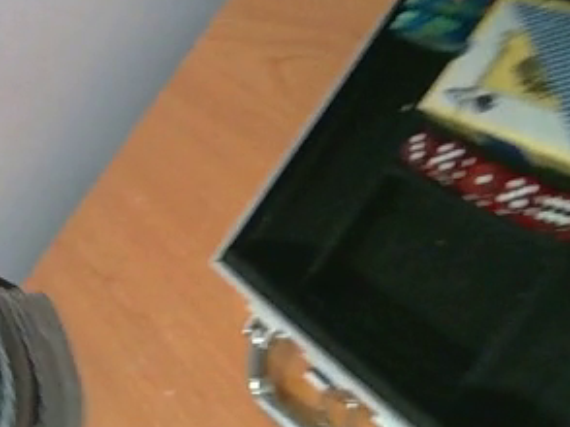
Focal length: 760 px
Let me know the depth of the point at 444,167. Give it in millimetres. 352 mm
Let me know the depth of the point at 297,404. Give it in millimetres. 364 mm
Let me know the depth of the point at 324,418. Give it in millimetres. 351 mm
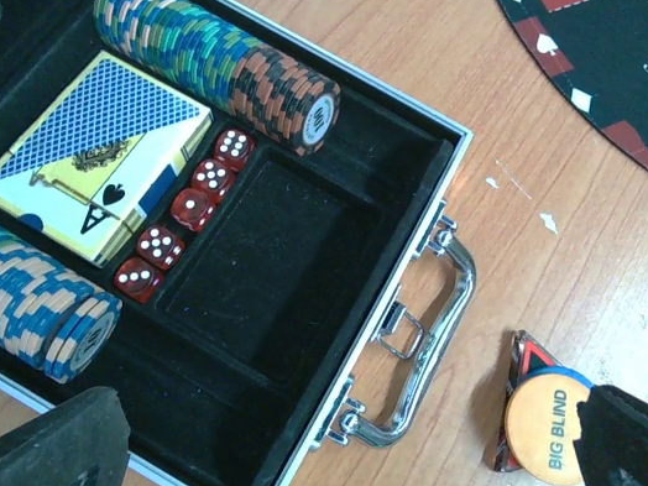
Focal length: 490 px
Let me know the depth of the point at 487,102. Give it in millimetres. 282 mm
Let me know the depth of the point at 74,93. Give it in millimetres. 235 mm
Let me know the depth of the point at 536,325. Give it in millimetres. 248 mm
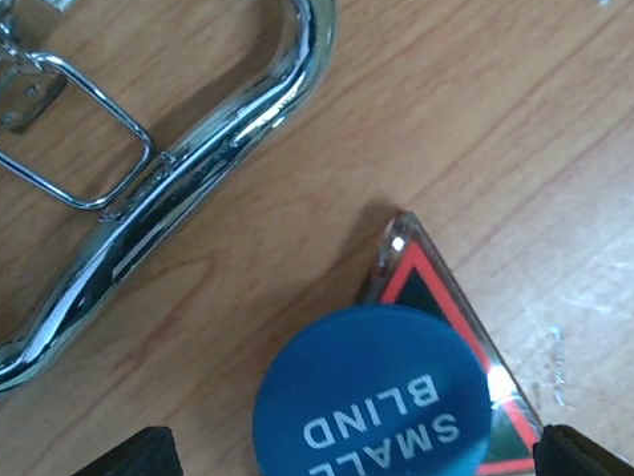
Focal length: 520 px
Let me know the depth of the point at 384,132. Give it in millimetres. 106 mm
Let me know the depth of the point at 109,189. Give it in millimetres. 102 mm
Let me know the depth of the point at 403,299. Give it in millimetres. 101 mm
